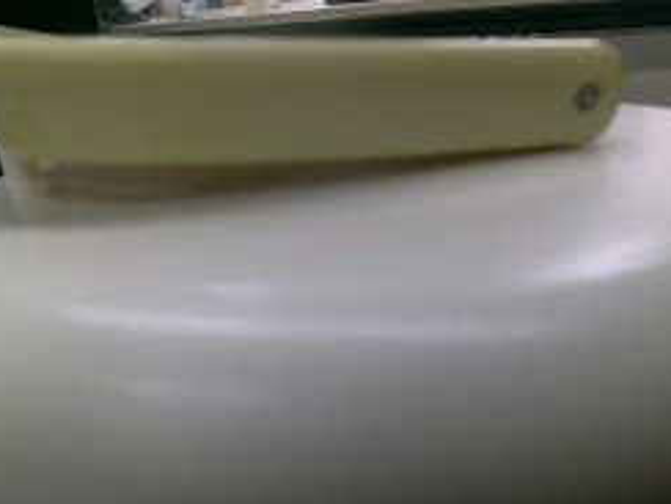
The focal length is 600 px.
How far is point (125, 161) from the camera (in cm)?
6.5
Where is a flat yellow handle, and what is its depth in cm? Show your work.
Location: (270, 89)
Edges: (252, 160), (256, 39)
Size in the image = √((256 − 252)² + (160 − 39)²) = 121 px
True size ≈ 1.2 cm
Depth = focal length × true size ÷ size in the image = 600 × 1.2 ÷ 121 = 6.0 cm
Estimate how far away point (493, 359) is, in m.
0.049
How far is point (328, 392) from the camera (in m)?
0.049
